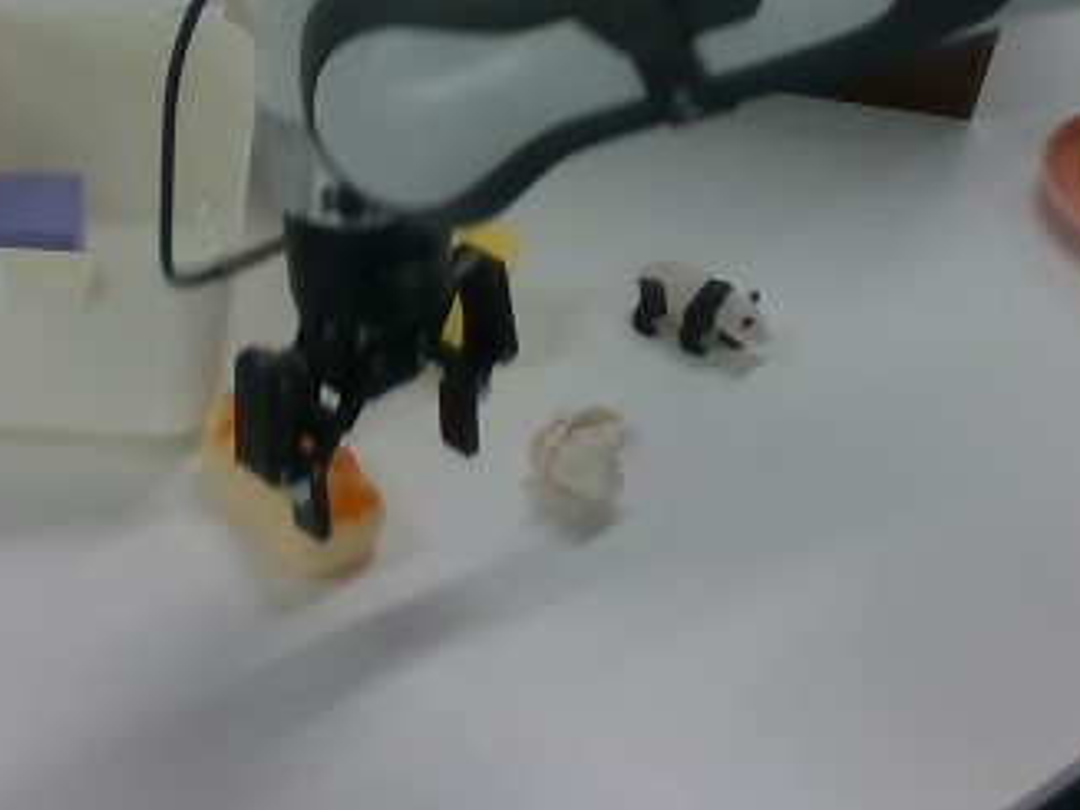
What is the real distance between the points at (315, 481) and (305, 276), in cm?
10.1
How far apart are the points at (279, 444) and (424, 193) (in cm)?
22.1
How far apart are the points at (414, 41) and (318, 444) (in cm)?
27.8
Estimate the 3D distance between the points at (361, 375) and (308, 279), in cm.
5.3
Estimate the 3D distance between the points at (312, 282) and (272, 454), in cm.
7.8
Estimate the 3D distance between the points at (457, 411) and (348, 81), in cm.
32.0
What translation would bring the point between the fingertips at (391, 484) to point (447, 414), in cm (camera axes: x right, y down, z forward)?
2.7, -3.0, 2.1
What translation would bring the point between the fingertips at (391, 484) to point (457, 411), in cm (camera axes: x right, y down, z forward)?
3.2, -3.3, 1.3
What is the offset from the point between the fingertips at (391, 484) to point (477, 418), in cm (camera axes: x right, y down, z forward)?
4.1, -3.0, 0.9
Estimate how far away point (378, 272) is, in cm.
85.9
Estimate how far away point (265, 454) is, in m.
0.885
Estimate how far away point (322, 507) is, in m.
0.915
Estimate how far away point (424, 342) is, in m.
0.910
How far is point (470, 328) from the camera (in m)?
0.970
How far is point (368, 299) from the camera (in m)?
0.865
